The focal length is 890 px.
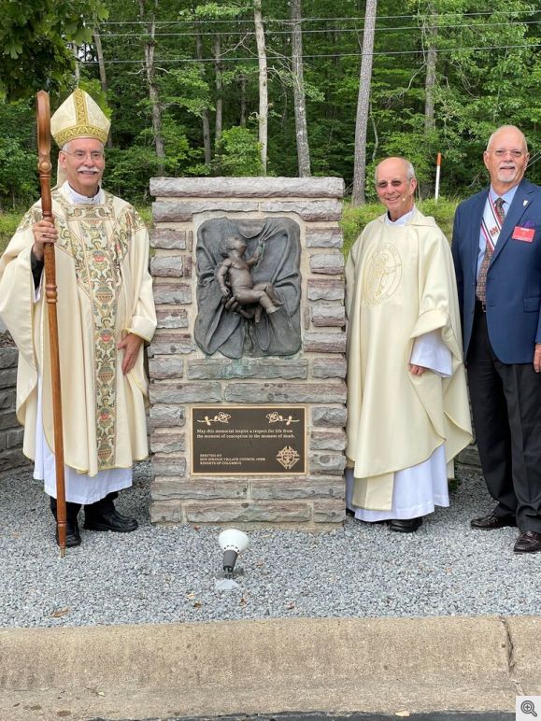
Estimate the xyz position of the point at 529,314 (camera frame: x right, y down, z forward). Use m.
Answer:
(1.37, -0.24, 4.71)

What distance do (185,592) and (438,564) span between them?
132cm

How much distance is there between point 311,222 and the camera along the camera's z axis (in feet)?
16.2

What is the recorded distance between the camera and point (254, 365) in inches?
196

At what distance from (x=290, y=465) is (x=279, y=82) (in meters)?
22.8

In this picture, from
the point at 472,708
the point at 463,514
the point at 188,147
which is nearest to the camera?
the point at 472,708

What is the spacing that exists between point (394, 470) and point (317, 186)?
1631 mm

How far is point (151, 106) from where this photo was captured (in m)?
23.7

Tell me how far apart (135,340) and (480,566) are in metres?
2.18

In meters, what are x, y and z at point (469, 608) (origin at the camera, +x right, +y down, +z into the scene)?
(0.90, 1.12, 4.03)

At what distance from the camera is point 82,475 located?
4867 millimetres

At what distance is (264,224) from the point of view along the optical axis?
16.1ft

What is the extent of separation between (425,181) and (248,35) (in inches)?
257

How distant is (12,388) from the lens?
6.18 meters

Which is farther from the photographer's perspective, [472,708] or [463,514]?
[463,514]

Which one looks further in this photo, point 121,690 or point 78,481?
point 78,481

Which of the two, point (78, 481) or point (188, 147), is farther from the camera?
point (188, 147)

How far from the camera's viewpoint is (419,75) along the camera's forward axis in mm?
25797

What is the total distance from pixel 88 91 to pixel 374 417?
8.58 ft

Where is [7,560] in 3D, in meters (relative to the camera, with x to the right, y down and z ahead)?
(-1.37, 1.04, 4.64)

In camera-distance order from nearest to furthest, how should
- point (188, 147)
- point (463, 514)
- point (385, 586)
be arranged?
point (385, 586) → point (463, 514) → point (188, 147)

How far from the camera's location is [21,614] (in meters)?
3.97

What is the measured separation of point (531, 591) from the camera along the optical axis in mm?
4207
